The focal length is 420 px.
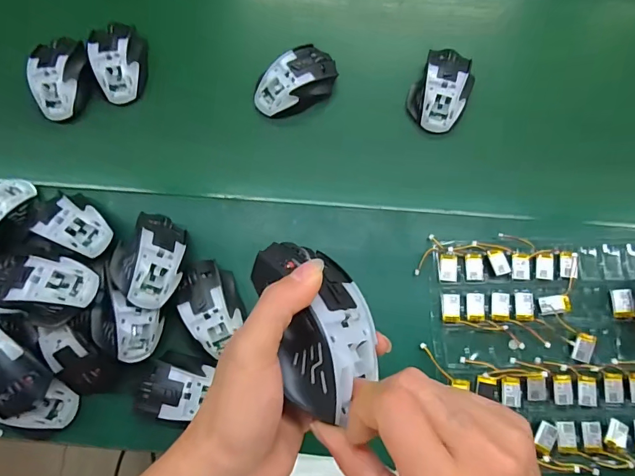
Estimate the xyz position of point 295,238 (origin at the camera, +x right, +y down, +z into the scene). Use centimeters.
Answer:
(-2.7, 0.0, 52.8)

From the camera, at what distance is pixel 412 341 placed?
50.0cm

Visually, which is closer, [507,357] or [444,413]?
[444,413]

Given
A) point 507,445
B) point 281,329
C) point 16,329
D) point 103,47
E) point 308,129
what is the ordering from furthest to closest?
point 308,129, point 103,47, point 16,329, point 281,329, point 507,445

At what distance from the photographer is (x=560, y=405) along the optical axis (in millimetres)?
478

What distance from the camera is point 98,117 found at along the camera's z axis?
600 mm

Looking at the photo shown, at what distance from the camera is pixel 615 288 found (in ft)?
1.651

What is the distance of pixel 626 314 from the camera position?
493mm

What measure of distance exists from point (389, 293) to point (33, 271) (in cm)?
39.2

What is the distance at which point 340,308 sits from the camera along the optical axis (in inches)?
9.66

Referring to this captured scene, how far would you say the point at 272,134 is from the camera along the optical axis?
79.4cm

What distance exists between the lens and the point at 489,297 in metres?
0.503

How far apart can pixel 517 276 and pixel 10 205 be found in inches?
24.47

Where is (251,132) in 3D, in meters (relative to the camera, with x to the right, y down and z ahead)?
(-0.121, -0.194, 0.778)

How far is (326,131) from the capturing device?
2.676 feet

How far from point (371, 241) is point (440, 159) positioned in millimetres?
383

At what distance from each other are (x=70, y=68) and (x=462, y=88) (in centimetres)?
50.9

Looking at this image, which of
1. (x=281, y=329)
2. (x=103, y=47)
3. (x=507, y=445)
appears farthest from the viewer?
(x=103, y=47)

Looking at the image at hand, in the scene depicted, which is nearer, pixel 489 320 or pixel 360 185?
pixel 489 320

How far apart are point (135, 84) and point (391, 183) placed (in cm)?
48.5

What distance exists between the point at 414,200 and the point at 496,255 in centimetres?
34.9

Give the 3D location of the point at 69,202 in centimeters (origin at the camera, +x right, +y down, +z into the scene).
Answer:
(-28.9, -4.2, 49.5)

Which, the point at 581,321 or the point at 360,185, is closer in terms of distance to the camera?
the point at 581,321
